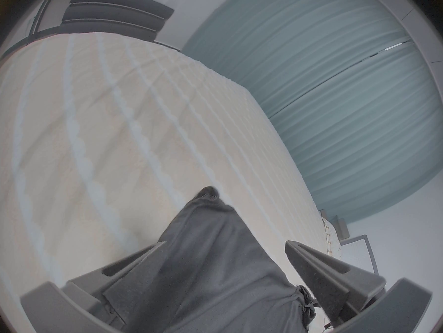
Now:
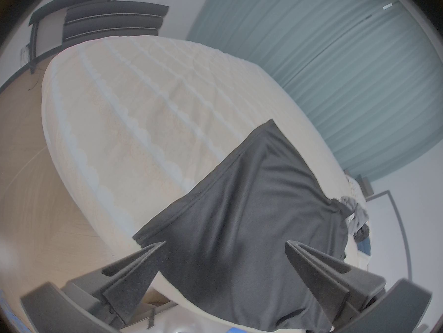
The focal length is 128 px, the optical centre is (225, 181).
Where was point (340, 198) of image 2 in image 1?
hidden
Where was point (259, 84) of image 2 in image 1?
[236, 113]
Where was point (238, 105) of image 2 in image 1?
[161, 158]
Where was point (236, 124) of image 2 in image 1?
[131, 214]
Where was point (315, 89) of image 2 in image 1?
[303, 125]
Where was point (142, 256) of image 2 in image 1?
on the gripper
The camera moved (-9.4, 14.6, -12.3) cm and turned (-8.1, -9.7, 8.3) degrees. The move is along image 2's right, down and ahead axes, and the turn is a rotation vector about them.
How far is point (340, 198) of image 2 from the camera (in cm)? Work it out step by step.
Match in image 1: hidden, so can't triangulate
Estimated depth ≈ 53.5 cm
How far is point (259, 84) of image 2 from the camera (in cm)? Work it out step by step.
Match in image 1: (236, 113)
Lens distortion: too large to triangulate
Estimated depth ≈ 51.9 cm
